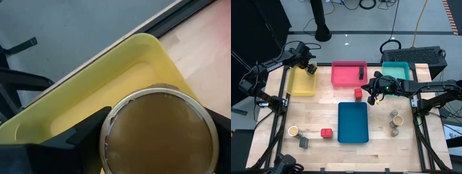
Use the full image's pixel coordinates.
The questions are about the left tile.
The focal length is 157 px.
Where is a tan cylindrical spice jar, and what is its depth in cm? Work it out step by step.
Location: (159, 130)
Endpoints: (101, 128), (216, 128)
Size in the image = 216 − 101 = 115 px
Real size ≈ 5.7 cm
Distance = focal length × real size / size in the image = 157 × 5.7 / 115 = 7.8 cm
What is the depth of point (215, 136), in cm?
7.5
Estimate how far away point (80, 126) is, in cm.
7.5
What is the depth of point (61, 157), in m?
0.050
